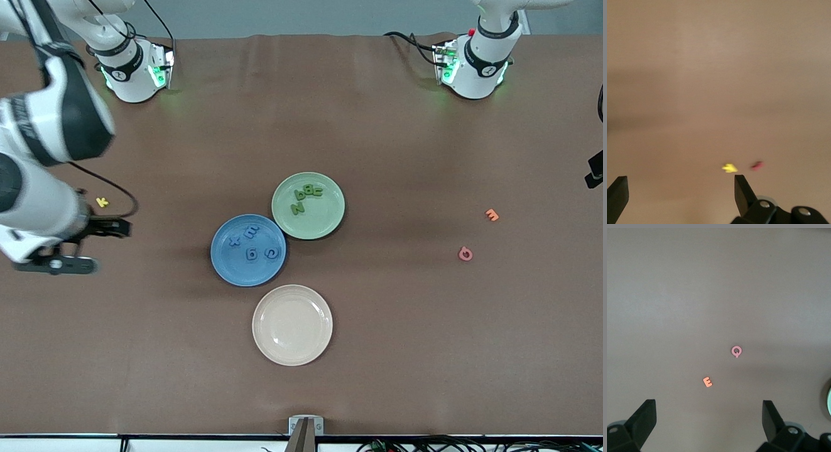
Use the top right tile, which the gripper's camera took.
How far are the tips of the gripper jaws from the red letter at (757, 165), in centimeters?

42.2 cm

